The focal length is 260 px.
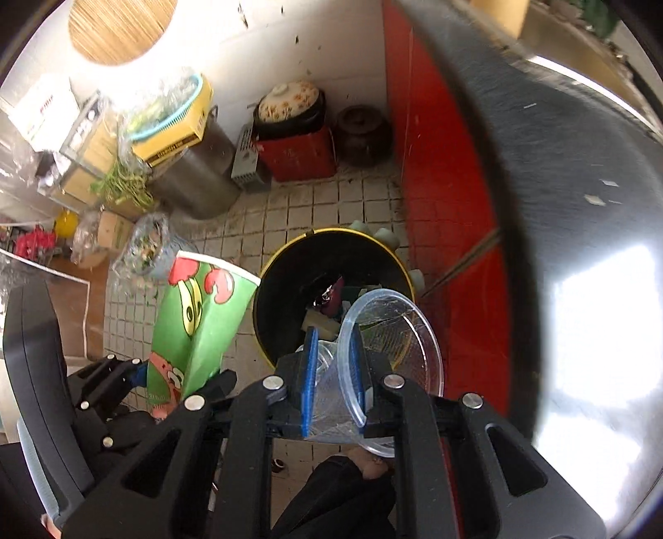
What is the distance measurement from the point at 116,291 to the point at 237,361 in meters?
0.95

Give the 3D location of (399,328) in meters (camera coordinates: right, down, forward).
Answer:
(0.043, 0.035, 0.158)

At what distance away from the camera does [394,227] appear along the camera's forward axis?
0.86 m

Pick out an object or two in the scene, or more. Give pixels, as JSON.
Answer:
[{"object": "squashed clear plastic cup", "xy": [385, 332]}]

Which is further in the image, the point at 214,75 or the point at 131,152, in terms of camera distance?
the point at 214,75

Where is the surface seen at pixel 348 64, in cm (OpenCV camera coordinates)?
(5.8, -76.5, 69.8)

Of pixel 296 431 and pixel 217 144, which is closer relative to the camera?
pixel 296 431

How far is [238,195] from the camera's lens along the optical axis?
3.303 feet

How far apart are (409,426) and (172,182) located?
0.97m

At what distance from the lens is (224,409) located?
7.1 centimetres

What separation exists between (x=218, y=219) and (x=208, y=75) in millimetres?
625

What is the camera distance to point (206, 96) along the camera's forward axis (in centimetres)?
64.4

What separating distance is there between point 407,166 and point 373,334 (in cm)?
63.3

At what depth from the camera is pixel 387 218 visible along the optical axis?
2.878ft

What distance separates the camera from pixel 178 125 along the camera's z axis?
21.92 inches

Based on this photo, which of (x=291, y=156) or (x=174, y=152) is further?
(x=291, y=156)

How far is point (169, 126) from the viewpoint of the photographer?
1.793 feet

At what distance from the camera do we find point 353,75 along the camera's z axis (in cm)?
74.8
